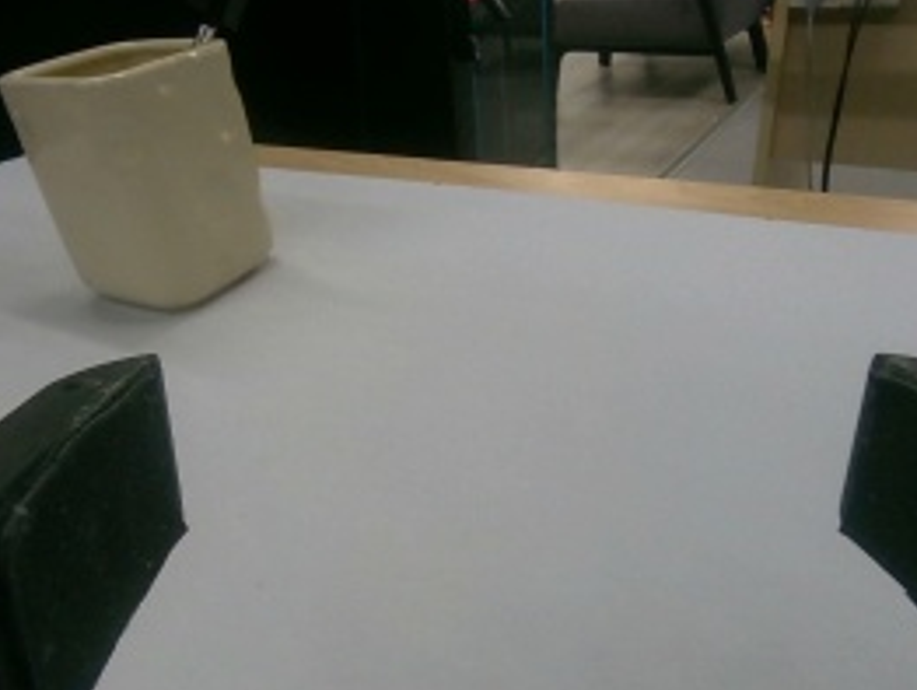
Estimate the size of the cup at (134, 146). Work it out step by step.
Physical span ≈ 13.6 cm
Edge pixels: (107, 46), (179, 306)
Span in the image = √((179 − 107)² + (306 − 46)²) = 270 px
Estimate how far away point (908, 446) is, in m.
0.085
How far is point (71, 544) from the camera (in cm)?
7.1
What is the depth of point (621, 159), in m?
2.721
